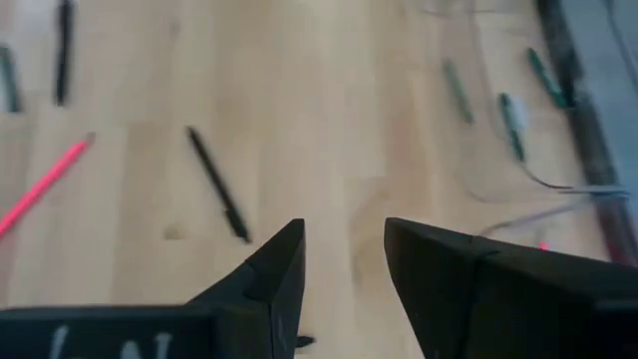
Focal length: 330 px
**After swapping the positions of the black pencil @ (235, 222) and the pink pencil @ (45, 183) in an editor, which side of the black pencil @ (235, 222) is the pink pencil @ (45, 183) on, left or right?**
right

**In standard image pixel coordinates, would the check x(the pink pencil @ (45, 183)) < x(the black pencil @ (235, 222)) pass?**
yes

